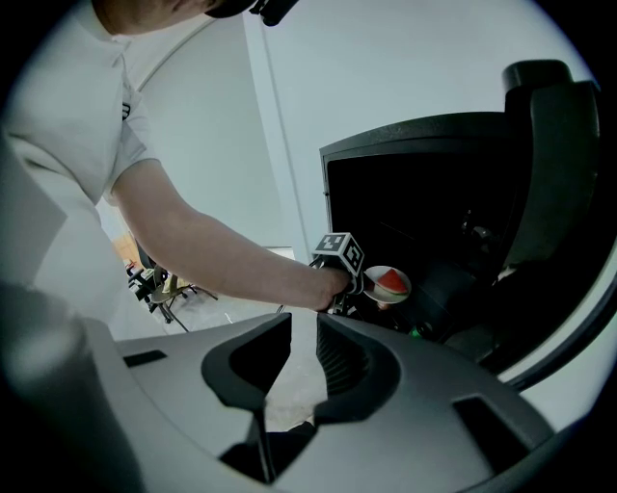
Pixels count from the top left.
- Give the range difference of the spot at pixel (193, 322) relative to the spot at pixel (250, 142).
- 46.0 cm
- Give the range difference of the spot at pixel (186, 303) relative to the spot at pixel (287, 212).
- 56.9 cm
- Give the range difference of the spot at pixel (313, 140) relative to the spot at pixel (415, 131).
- 51.1 cm
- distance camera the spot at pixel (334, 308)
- 26.0 cm
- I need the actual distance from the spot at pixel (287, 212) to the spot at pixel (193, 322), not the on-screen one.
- 158.4 cm
